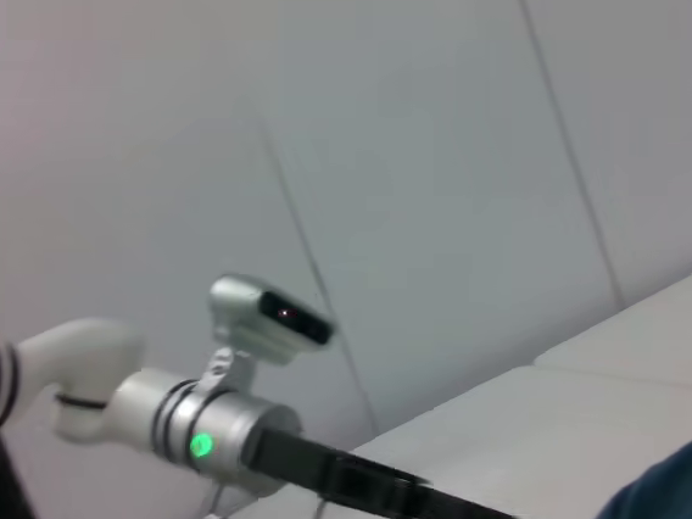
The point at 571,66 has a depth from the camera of 1.025 m.
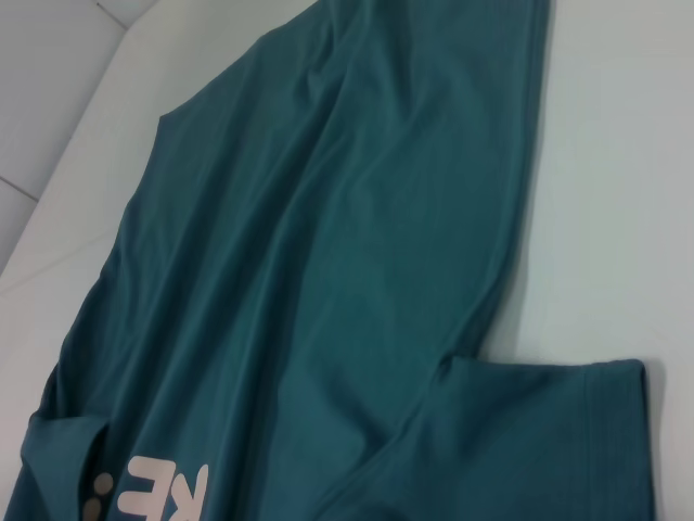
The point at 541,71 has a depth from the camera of 0.369 m.
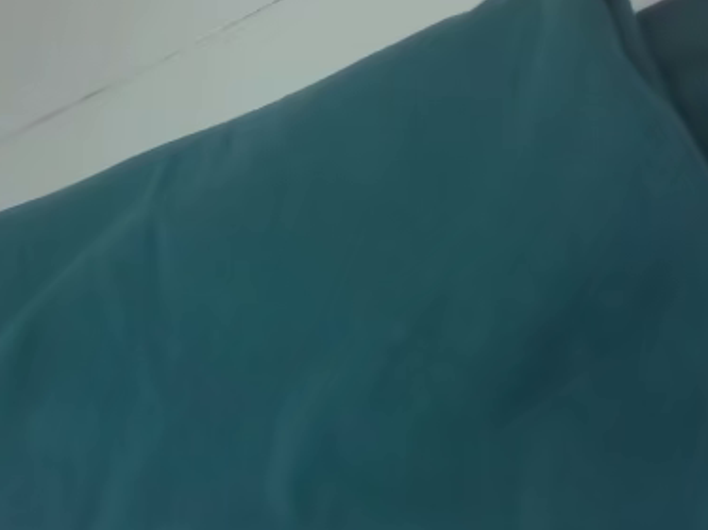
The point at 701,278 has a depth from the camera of 0.253 m.
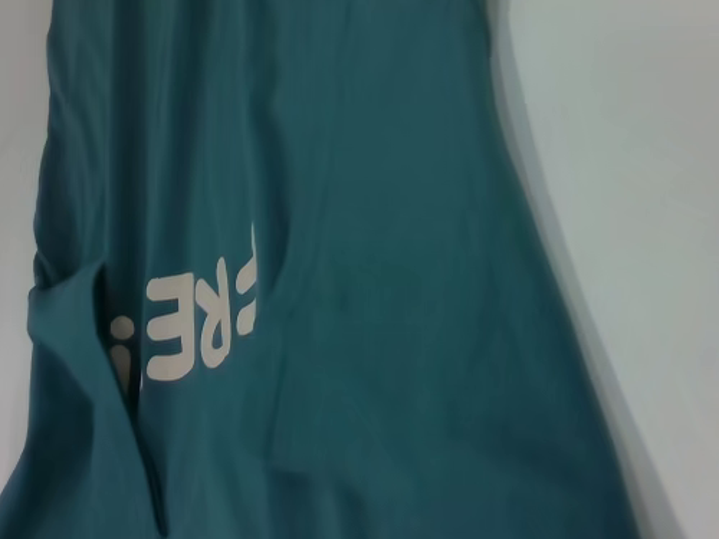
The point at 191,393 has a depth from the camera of 0.420 m.
